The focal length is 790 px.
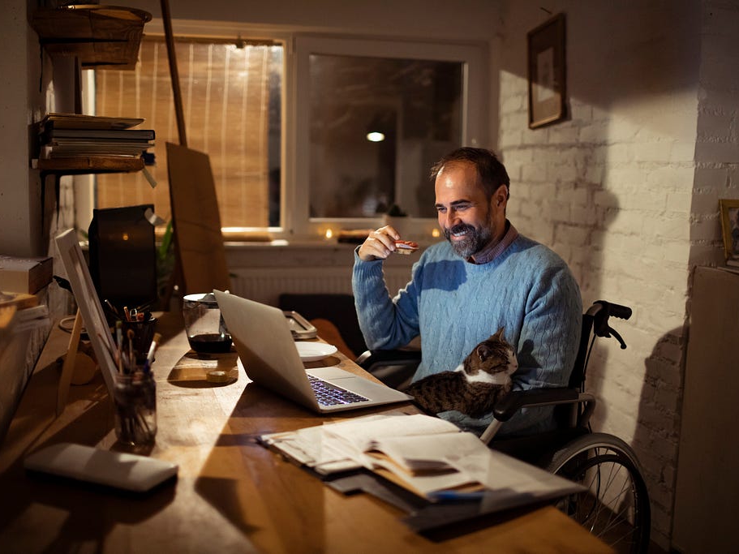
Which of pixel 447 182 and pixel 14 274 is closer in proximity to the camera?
pixel 14 274

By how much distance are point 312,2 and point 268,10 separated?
0.74 ft

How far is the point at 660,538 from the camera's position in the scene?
273 centimetres

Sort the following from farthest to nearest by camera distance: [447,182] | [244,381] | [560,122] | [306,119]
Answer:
1. [306,119]
2. [560,122]
3. [447,182]
4. [244,381]

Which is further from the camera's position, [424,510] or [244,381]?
[244,381]

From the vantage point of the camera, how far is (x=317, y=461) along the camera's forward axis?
47.9 inches

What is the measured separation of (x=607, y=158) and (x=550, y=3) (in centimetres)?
90

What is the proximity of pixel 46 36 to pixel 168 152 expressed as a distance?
1.07m

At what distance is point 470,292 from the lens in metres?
2.25

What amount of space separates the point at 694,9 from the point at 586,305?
4.04 ft

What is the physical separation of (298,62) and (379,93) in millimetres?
462

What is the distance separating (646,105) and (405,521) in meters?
2.23

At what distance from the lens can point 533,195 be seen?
374 cm

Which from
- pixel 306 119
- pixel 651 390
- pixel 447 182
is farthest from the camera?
pixel 306 119

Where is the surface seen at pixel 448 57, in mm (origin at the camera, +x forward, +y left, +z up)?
(4235, -420, 1174)

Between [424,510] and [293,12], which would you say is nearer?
[424,510]

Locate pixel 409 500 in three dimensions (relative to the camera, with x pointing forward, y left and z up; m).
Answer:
(1.09, -0.05, -0.31)

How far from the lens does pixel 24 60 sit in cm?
209

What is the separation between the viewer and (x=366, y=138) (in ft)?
14.0

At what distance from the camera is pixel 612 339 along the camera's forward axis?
3071mm

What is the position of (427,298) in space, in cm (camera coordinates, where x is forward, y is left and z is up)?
(239, -18, -7)

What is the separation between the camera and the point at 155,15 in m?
3.82

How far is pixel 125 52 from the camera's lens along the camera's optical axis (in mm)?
2843
